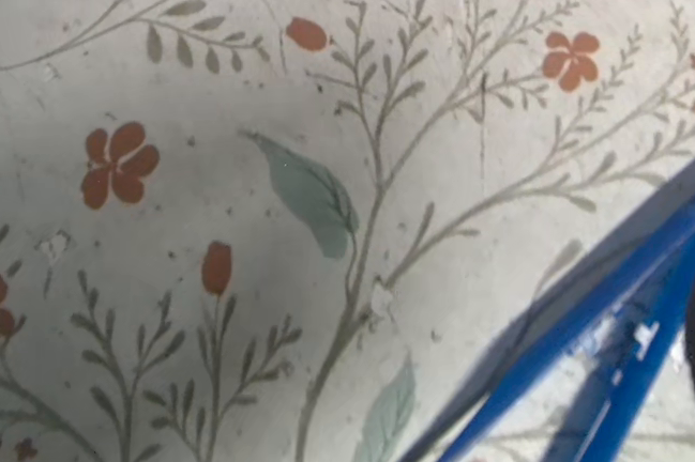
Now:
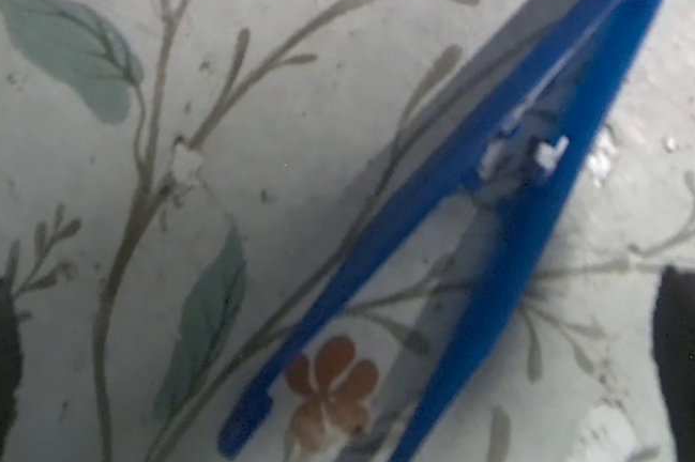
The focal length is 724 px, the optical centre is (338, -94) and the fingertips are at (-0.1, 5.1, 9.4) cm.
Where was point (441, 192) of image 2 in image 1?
[562, 354]
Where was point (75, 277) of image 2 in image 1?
[292, 375]
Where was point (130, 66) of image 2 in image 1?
[349, 217]
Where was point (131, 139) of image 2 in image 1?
[344, 273]
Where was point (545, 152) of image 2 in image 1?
[642, 332]
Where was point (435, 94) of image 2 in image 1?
[561, 275]
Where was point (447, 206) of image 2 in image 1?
[565, 366]
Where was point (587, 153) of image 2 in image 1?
[671, 340]
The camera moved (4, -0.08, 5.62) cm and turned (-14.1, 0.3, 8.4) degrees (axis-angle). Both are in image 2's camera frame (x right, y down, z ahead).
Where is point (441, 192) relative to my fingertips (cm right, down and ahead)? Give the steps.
Match in image 1: (562, 354)
Lens distortion: small
Corrected for the turn = (562, 354) rotated by (14.1, -0.3, -8.4) degrees = (579, 105)
Disparity in x = 579 - 441 = 138 px
Pixels from centre = 579 - 338 = 241 px
Depth = (focal length * move right - pixels from centre * move ahead) / disparity = (724 * 4 - 241 * 5.62) / 138 = (2896 - 1354.42) / 138 = 1541.58 / 138 = 11.2 cm
Right of the camera ≈ 1.6 cm
Down from the camera ≈ 4.1 cm
From the fingertips = (right, down, depth) - fingertips = (1.6, 4.1, 11.2) - (-0.1, 5.1, 9.4) = (1.7, -1.0, 1.8) cm
Between the fingers? no
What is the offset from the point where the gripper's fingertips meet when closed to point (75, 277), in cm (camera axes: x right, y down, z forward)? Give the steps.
Match in image 1: (292, 375)
Lens distortion: small
Corrected for the turn = (292, 375) rotated by (14.1, -0.3, -8.4) degrees = (343, 155)
Disparity in x = 343 - 75 = 268 px
Pixels from centre = 343 - 338 = 5 px
Depth = (focal length * move right - pixels from centre * move ahead) / disparity = (724 * 4 - 5 * 5.62) / 268 = (2896 - 28.1) / 268 = 2867.9 / 268 = 10.7 cm
Right of the camera ≈ -3.9 cm
Down from the camera ≈ 5.2 cm
From the fingertips = (right, down, depth) - fingertips = (-3.9, 5.2, 10.7) - (-0.1, 5.1, 9.4) = (-3.8, 0.1, 1.3) cm
Between the fingers? maybe
